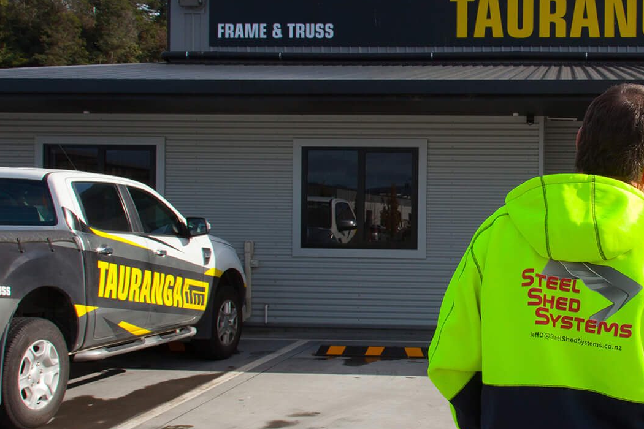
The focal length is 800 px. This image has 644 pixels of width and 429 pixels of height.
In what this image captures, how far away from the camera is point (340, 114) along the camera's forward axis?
1052cm

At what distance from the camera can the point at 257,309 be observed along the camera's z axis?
36.0 ft

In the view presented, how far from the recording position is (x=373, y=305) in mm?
10575

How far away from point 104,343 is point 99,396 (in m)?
0.55

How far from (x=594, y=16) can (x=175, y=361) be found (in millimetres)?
7734

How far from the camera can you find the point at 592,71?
384 inches

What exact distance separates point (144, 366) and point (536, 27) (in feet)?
24.3

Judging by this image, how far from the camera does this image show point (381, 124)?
10568 mm

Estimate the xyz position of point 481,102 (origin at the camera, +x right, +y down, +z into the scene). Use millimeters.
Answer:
(1840, -1294, 9058)

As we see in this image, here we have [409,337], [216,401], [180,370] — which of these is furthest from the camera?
[409,337]

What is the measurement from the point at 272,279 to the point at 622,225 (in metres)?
9.38

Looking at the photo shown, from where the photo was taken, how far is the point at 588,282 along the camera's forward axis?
1.63 m

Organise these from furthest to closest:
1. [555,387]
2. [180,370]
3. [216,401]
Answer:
[180,370], [216,401], [555,387]

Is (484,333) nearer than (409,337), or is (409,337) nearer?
(484,333)

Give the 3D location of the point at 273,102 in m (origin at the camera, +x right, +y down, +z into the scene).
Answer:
(-0.54, -1.34, 9.85)

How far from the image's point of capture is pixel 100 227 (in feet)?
23.6

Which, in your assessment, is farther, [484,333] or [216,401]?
[216,401]

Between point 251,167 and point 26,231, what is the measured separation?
4779mm

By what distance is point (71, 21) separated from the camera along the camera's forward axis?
6490 centimetres

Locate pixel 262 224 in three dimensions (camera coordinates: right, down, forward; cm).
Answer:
(-75, 14, 1096)

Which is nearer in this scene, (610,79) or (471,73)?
(610,79)

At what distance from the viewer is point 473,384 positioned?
188 centimetres

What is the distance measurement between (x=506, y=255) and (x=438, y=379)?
1.19ft
